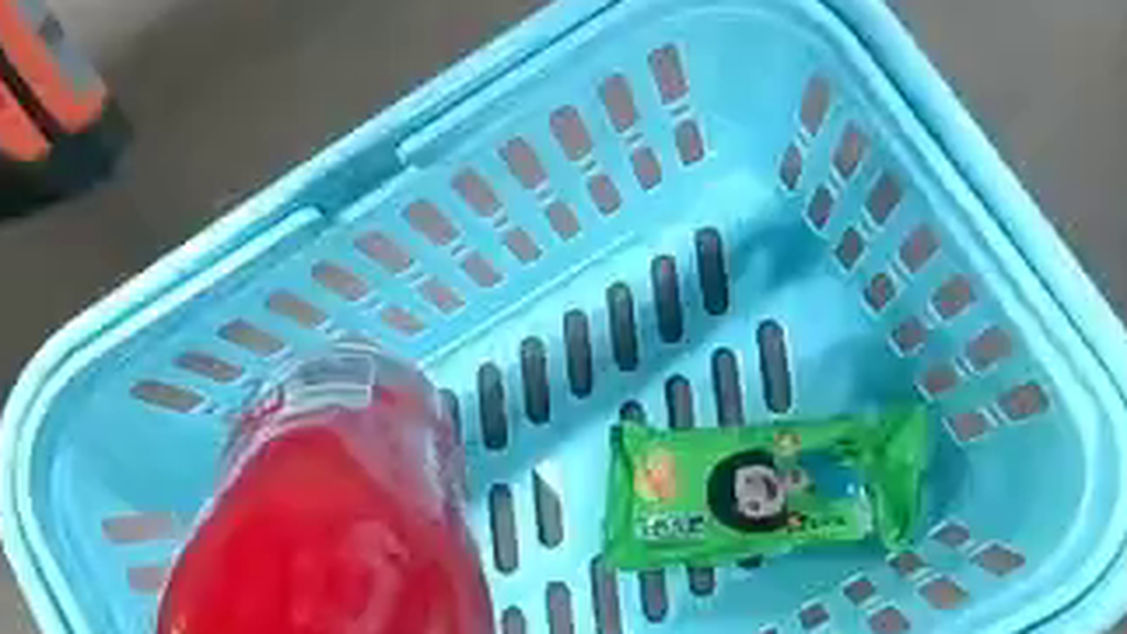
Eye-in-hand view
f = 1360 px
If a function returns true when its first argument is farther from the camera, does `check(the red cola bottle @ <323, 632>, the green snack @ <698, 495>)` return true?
No
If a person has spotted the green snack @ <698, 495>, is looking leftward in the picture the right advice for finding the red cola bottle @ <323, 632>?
Yes
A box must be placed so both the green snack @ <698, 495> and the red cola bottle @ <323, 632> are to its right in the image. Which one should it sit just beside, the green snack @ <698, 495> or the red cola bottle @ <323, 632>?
The red cola bottle
